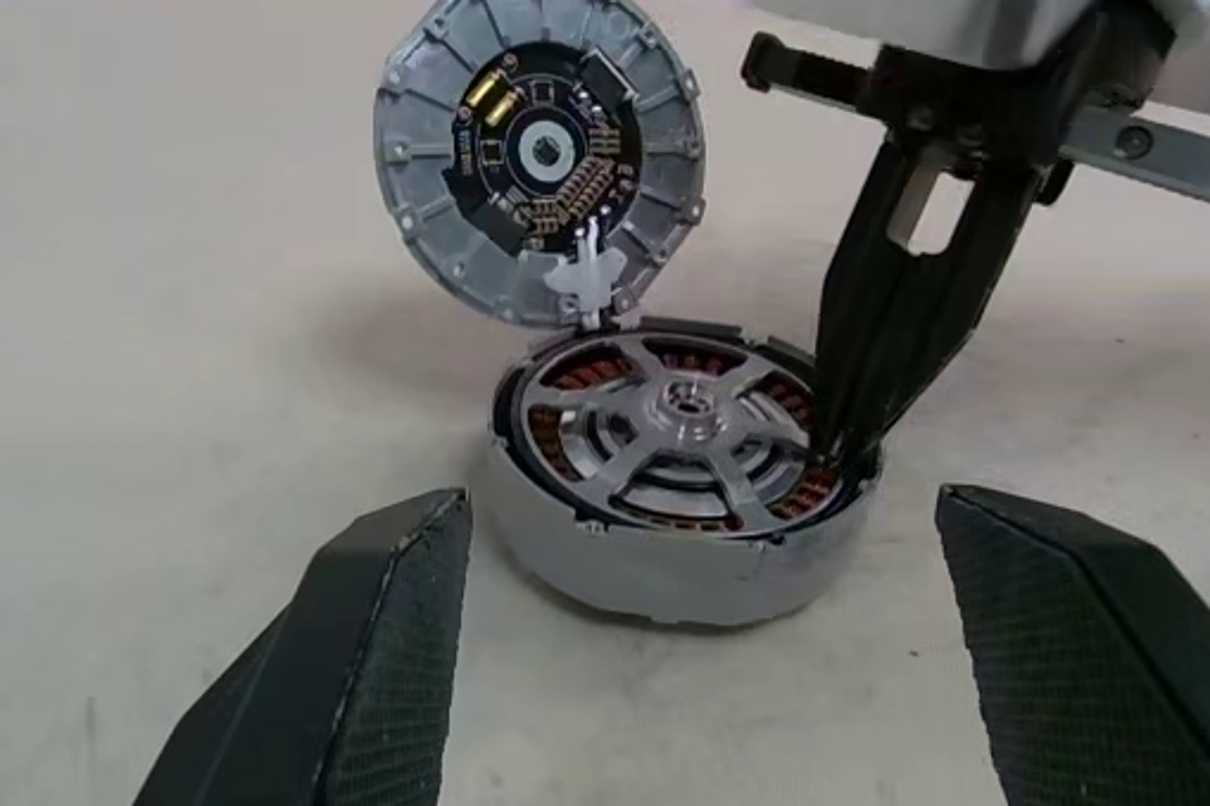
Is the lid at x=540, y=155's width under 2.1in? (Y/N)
N
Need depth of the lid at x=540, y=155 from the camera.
9.1in
